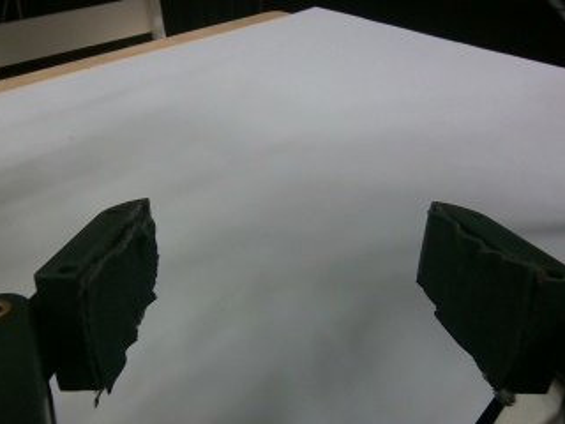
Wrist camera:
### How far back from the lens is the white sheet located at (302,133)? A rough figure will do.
345 mm

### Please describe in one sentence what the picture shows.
The picture shows two dark, rough-edged gripper jaws held open above a plain white surface, with a light brown edge and a dark background behind it.

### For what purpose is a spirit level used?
A spirit level is used to check whether a surface is perfectly horizontal or vertical.

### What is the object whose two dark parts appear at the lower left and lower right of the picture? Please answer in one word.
Gripper

